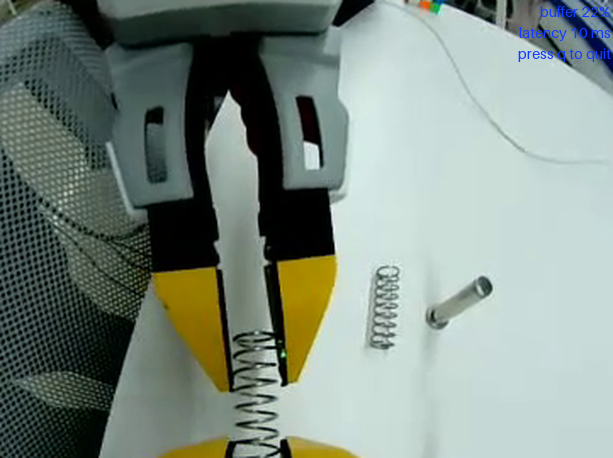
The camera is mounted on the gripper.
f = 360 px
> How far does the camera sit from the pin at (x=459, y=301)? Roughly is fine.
0.19 metres
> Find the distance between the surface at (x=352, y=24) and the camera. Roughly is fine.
0.42 metres
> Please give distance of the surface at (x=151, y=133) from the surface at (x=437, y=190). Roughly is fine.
0.23 metres
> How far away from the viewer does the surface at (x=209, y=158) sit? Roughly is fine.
0.26 metres
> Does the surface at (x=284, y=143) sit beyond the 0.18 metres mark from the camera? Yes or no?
no
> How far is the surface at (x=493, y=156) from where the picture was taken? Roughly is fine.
0.32 metres
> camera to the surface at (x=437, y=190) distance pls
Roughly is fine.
0.28 metres
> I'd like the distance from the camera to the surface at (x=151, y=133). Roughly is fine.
0.11 metres
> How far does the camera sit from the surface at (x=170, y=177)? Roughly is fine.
0.11 metres
